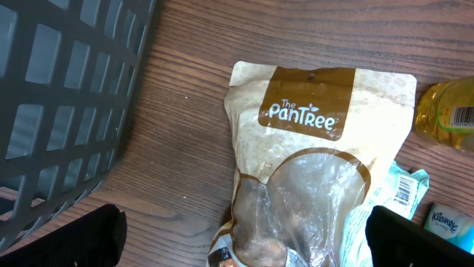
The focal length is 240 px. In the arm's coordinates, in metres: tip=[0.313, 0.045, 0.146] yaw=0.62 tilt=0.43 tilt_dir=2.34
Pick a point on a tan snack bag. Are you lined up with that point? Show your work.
Tan snack bag: at (320, 119)
Spot straight below the gripper: (245, 169)
Error right in the picture ~ 0.060 m
Error up in the picture ~ 0.043 m
Picture right, in the arm's axes = (cos(yaw), sin(yaw)) = (cos(0.62), sin(0.62)) = (0.814, 0.581)
Picture up, in the arm's axes = (-sin(yaw), cos(yaw)) = (-0.581, 0.814)
Move = error right * picture right + error up * picture up = 0.060 * (0.814, 0.581) + 0.043 * (-0.581, 0.814) = (0.024, 0.070) m
Target = tip + move = (0.313, 0.045) + (0.024, 0.070) = (0.337, 0.115) m
Distance to move = sqrt(0.024**2 + 0.070**2) = 0.074 m
Lined up (within 0.02 m)? 0.074 >= 0.02, so no
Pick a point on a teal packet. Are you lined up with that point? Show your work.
Teal packet: at (398, 193)
Spot straight below the gripper: (245, 169)
Error right in the picture ~ 0.138 m
Error up in the picture ~ -0.021 m
Picture right, in the arm's axes = (cos(yaw), sin(yaw)) = (cos(0.62), sin(0.62)) = (0.814, 0.581)
Picture up, in the arm's axes = (-sin(yaw), cos(yaw)) = (-0.581, 0.814)
Move = error right * picture right + error up * picture up = 0.138 * (0.814, 0.581) + (-0.021) * (-0.581, 0.814) = (0.125, 0.063) m
Target = tip + move = (0.313, 0.045) + (0.125, 0.063) = (0.438, 0.108) m
Distance to move = sqrt(0.125**2 + 0.063**2) = 0.140 m
Lined up (within 0.02 m)? 0.140 >= 0.02, so no
